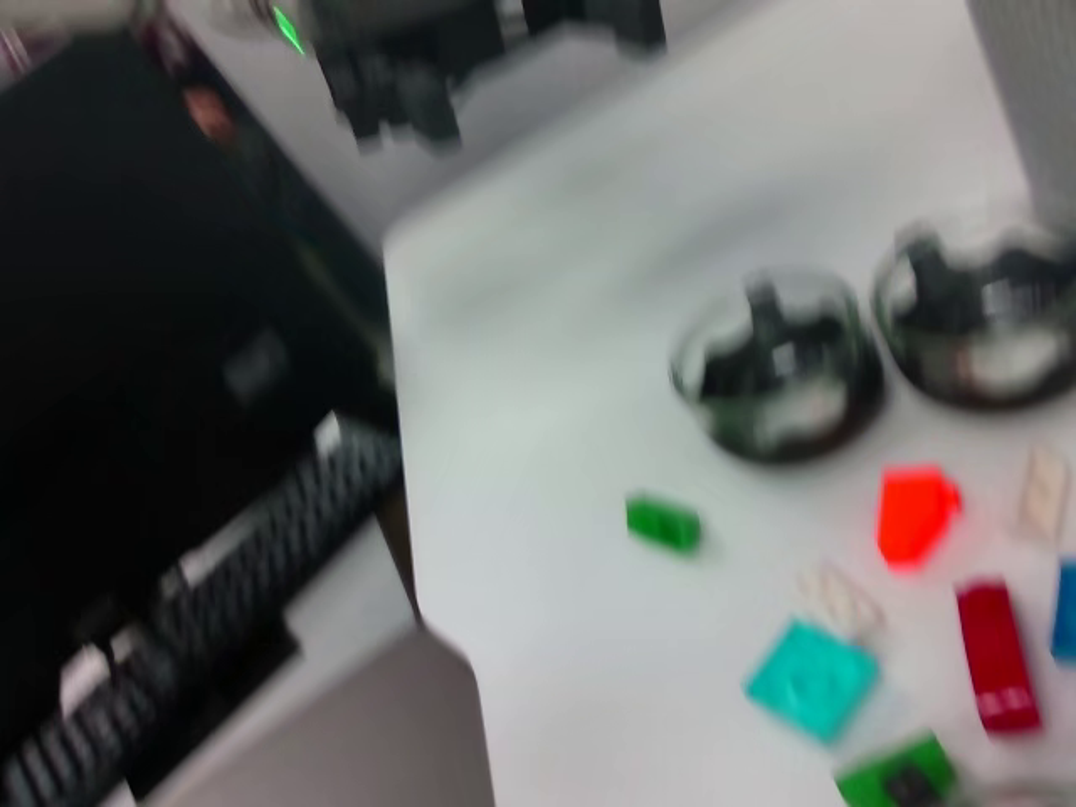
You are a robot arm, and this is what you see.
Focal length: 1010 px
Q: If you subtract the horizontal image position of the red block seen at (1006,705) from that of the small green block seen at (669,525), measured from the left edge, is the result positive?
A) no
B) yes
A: A) no
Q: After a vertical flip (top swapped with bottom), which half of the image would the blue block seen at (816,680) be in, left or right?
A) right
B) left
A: A) right
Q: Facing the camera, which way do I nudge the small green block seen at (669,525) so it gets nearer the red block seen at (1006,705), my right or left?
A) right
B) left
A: B) left
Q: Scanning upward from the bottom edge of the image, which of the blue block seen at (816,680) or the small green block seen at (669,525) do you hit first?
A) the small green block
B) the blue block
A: B) the blue block
